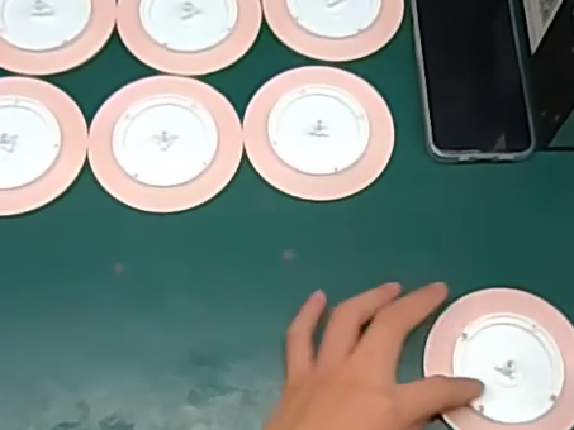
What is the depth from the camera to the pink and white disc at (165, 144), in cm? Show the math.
Edge pixels: (88, 144), (242, 144)
Real span across the view ≈ 10.3 cm
Span in the image = 242 − 88 = 154 px
Focal length ≈ 730 px
Distance from the camera = focal length × real span / span in the image = 730 × 10.3 / 154 = 48.8 cm
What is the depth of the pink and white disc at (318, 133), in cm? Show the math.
Edge pixels: (243, 133), (395, 133)
Real span across the view ≈ 10.4 cm
Span in the image = 395 − 243 = 152 px
Distance from the camera = focal length × real span / span in the image = 730 × 10.4 / 152 = 49.9 cm
